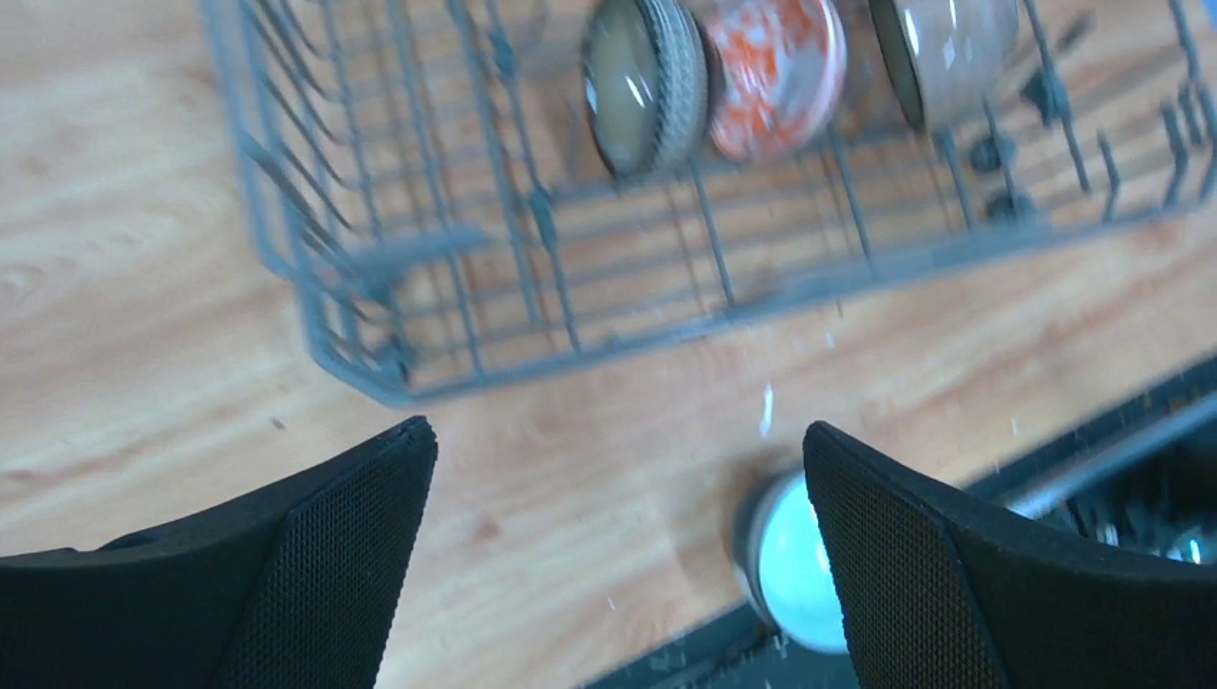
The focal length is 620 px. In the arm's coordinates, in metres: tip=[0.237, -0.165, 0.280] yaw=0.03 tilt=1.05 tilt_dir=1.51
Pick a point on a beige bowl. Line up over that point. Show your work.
Beige bowl: pixel (949, 39)
Where the gripper would land: (553, 447)
Error right in the image ≈ 0.208 m
Error up in the image ≈ 0.232 m
Image right, in the arm's axes = (cos(yaw), sin(yaw)) = (cos(0.03), sin(0.03)) = (1.000, 0.030)
Image up, in the arm's axes = (-sin(yaw), cos(yaw)) = (-0.030, 1.000)
Move = error right × image right + error up × image up = 0.208 × (1.000, 0.030) + 0.232 × (-0.030, 1.000) = (0.201, 0.238) m
Goal = tip + move = (0.237, -0.165) + (0.201, 0.238) = (0.438, 0.073) m
Distance to move = √(0.201² + 0.238²) = 0.312 m
Lined up to begin with (within 0.02 m)? 0.312 ≥ 0.02, so no
